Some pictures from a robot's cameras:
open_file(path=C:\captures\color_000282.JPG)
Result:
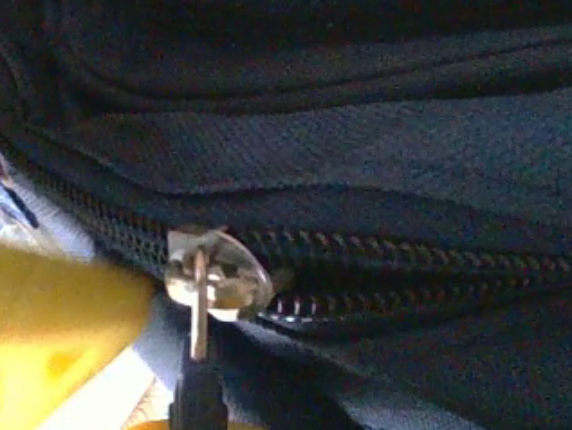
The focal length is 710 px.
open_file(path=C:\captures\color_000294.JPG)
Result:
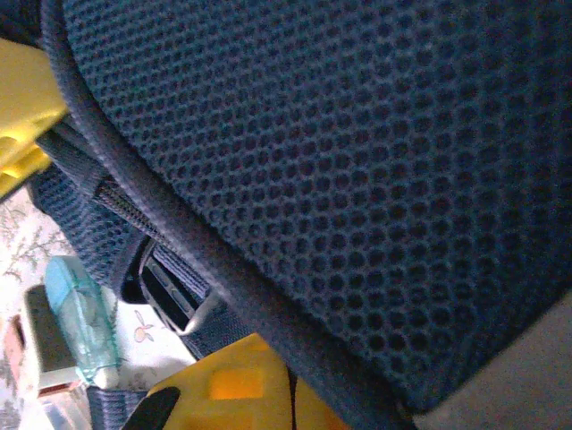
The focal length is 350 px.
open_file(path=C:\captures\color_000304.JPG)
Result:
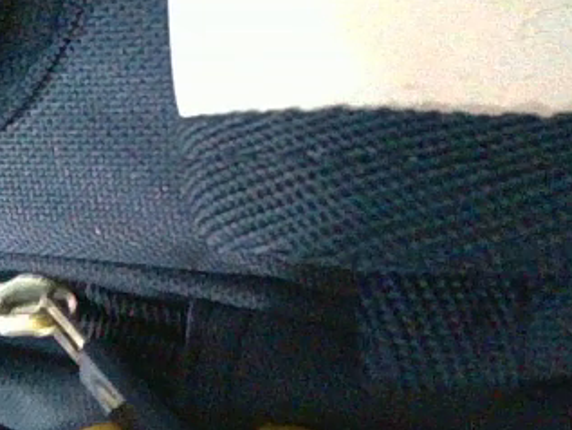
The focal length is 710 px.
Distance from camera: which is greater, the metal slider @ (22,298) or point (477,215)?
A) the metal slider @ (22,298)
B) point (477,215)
A
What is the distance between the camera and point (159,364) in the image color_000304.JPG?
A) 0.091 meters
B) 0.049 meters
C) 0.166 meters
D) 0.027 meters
A
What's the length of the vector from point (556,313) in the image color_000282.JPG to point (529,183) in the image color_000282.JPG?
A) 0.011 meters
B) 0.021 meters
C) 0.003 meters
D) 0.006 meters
B
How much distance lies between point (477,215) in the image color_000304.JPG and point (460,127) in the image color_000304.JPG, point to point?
0.008 meters.
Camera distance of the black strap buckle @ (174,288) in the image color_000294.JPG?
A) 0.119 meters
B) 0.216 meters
A
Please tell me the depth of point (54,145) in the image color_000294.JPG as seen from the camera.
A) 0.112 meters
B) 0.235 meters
A
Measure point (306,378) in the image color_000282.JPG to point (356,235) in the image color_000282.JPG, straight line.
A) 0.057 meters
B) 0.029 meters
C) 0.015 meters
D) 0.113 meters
B
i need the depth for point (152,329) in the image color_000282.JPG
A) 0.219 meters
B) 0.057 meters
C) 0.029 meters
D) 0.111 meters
D
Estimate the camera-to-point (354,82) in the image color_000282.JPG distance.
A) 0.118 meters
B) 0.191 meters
A
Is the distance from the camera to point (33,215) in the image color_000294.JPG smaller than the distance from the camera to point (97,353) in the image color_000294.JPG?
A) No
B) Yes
A
